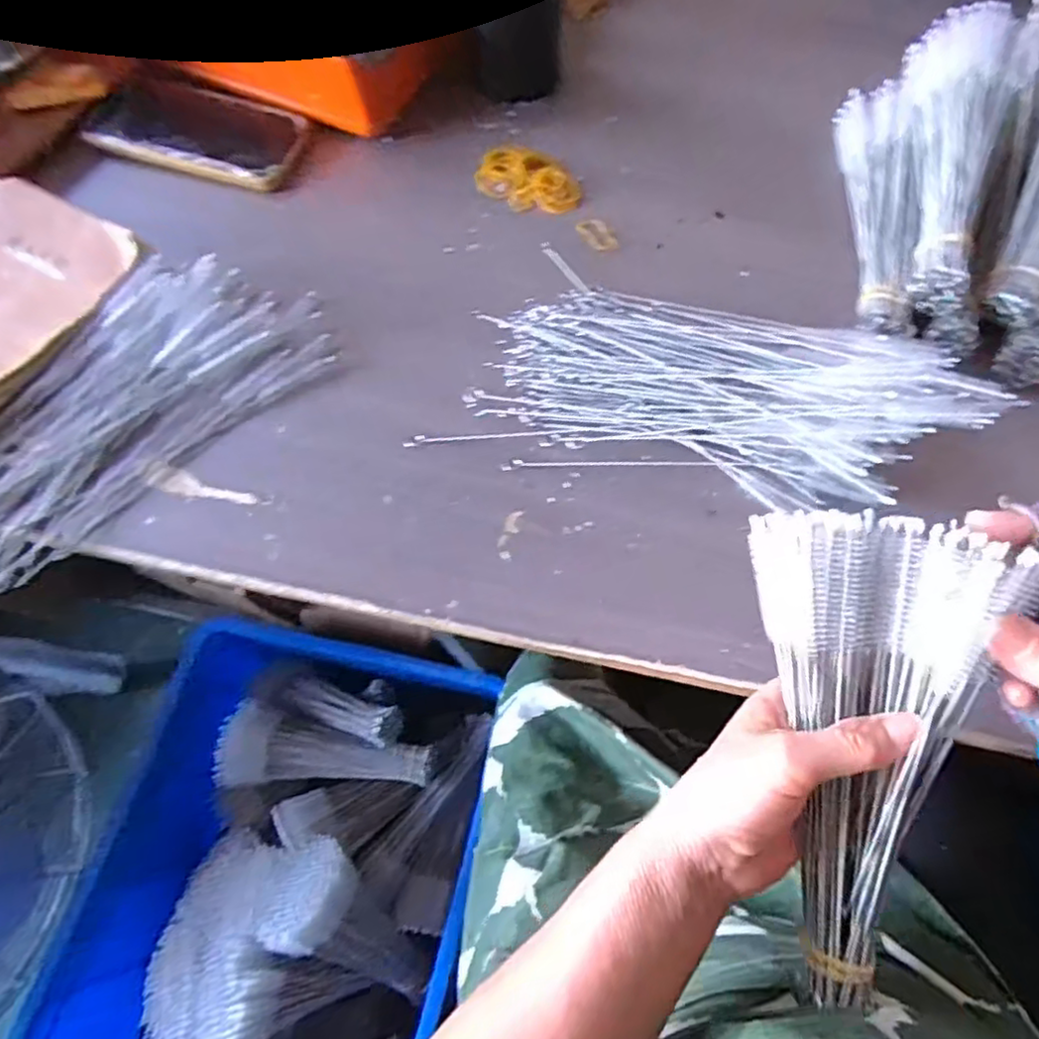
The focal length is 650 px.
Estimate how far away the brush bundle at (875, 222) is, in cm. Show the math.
Opposite edges: (870, 91), (888, 333)
Physical size ≈ 18.5 cm
Apparent size = √((888 - 870)² + (333 - 91)²) = 243 px
Depth = focal length · physical size / apparent size = 650 · 18.5 / 243 = 49.5 cm
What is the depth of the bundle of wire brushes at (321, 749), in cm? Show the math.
Opposite edges: (214, 753), (433, 750)
Physical size ≈ 26.3 cm
Apparent size = √((433 - 214)² + (753 - 750)²) = 219 px
Depth = focal length · physical size / apparent size = 650 · 26.3 / 219 = 78.1 cm
